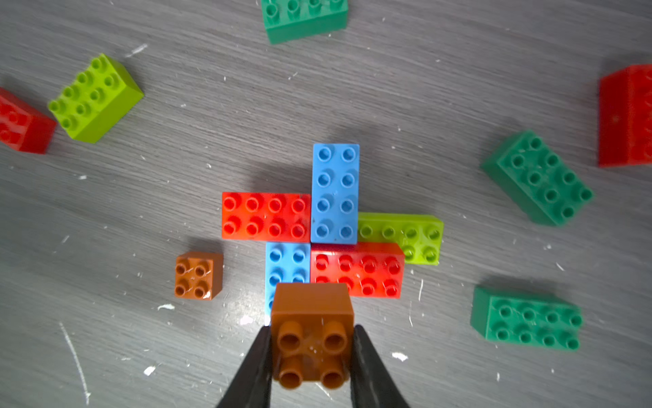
[request] Is the blue brick at 336,159 less than 2 cm wide from edge to edge?
[reply] No
[request] Look at the lime green brick at 103,94. Is the small orange-brown square brick at 313,308 farther from the camera than that, or closer?
[reply] closer
[request] If the small orange-brown square brick at 313,308 is the reference, is the blue brick at 336,159 closer to the camera or farther away?
[reply] farther
[request] Answer right or left: where is the small orange-brown square brick at 313,308 relative to the lime green brick at 103,94 in the photo?
[reply] right
[request] The blue brick at 336,159 stays where it is. Does the lime green brick at 103,94 need to be moved left or right to reach it?
[reply] right
[request] To be placed on the lime green brick at 103,94, does the small orange-brown square brick at 313,308 have to go down or up in the frame?
[reply] up
